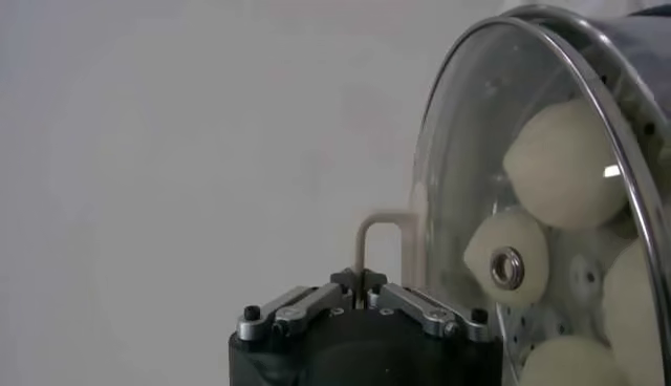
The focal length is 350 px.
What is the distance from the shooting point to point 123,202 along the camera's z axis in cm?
55.6

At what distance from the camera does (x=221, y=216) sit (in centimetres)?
55.5

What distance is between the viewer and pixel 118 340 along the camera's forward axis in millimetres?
521

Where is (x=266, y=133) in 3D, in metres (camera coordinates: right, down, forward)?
(-0.118, -0.102, 0.578)

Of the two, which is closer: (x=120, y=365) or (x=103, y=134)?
(x=120, y=365)

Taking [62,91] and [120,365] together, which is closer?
[120,365]

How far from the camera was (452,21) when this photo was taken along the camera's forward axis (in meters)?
0.623

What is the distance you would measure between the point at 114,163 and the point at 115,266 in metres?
0.169

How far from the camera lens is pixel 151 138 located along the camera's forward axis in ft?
1.881

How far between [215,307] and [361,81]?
0.442m

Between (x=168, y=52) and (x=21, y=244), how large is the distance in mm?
389

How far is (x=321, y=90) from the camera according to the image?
59.4 centimetres

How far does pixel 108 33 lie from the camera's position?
0.597 m

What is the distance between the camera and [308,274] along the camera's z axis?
54.0cm

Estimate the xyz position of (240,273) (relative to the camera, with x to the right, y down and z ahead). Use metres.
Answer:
(-0.151, 0.123, 0.539)

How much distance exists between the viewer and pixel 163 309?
20.88 inches

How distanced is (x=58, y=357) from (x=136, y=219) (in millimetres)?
229

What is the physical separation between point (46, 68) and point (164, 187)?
0.962 ft

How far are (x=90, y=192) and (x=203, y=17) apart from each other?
35.5cm

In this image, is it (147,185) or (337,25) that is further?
(337,25)

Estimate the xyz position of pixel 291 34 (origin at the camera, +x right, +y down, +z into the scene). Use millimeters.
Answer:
(-81, -284, 610)
